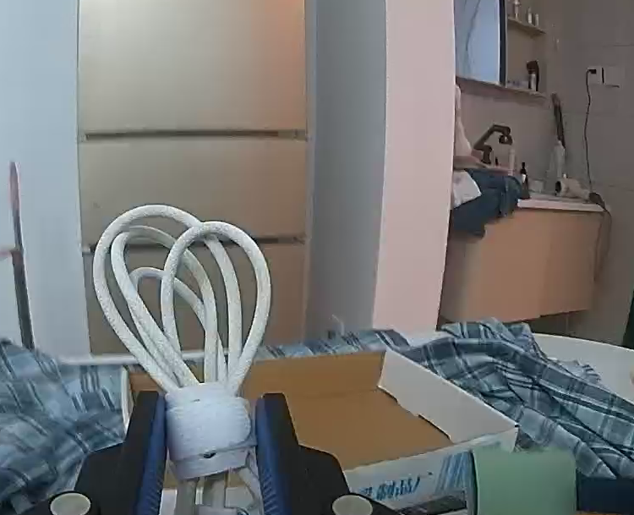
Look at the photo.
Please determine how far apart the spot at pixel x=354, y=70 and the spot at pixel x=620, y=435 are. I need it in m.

That's roughly 1.334 m.

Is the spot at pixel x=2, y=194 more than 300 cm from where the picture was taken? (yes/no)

No.

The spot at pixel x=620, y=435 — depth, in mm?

358 mm from the camera.

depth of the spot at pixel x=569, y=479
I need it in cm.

It's 22.4 cm away.

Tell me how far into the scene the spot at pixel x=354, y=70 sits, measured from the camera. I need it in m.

Approximately 1.491 m.

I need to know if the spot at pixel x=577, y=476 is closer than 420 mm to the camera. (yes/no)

Yes.

